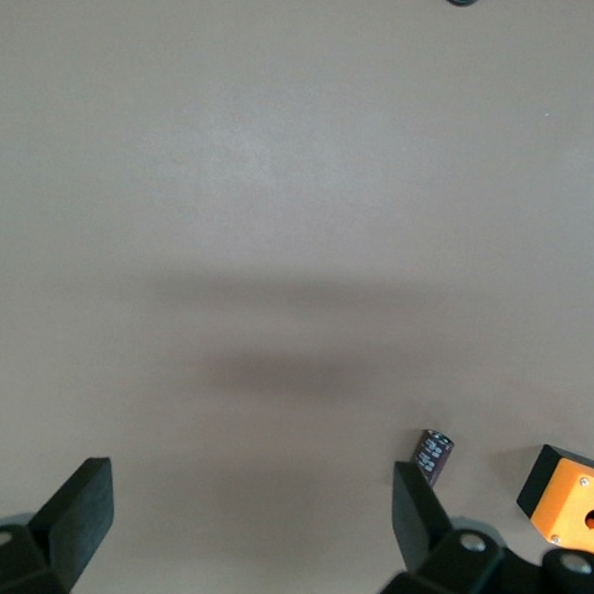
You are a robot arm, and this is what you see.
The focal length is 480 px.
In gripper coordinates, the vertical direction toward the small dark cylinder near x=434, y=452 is down.
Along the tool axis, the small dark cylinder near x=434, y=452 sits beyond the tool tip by 31 centimetres.
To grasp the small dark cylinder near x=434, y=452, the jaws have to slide right.
